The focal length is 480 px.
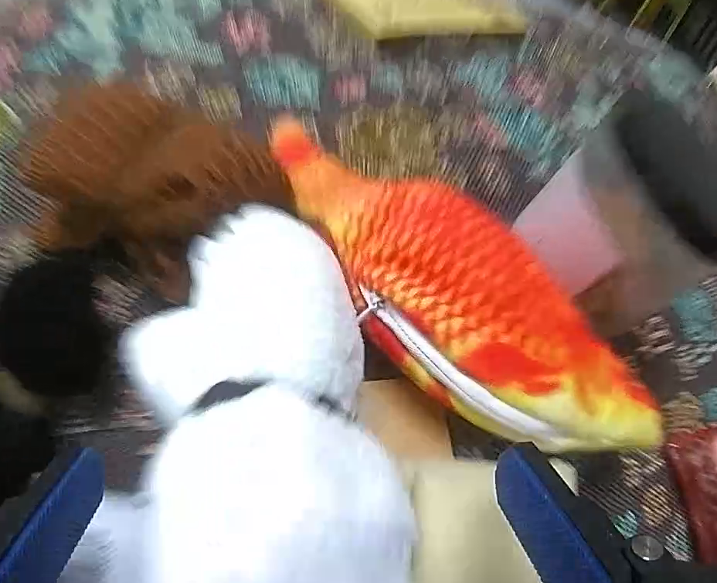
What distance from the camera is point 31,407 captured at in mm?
146

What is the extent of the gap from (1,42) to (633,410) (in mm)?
477

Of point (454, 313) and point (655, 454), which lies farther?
point (655, 454)

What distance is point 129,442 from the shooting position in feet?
0.578

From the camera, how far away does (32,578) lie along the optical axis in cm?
6.1

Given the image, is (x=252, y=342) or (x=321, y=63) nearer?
(x=252, y=342)

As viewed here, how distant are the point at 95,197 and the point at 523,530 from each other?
0.183 m

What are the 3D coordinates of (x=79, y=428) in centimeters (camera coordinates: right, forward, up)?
(-11.8, 17.1, -5.8)

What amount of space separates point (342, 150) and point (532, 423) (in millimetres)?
191

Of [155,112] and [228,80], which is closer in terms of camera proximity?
[155,112]

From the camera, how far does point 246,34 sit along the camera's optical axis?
1.036ft

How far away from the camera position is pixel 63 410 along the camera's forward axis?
0.165 m

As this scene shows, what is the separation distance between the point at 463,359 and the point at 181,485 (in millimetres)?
111

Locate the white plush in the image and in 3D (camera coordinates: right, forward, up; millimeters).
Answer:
[268,475], at (-21, 109, -45)

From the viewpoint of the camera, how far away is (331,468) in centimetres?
11.6

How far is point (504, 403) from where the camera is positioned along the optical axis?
0.559 ft

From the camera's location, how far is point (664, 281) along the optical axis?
188 mm

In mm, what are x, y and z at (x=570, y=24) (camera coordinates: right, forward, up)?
(285, 504, 343)
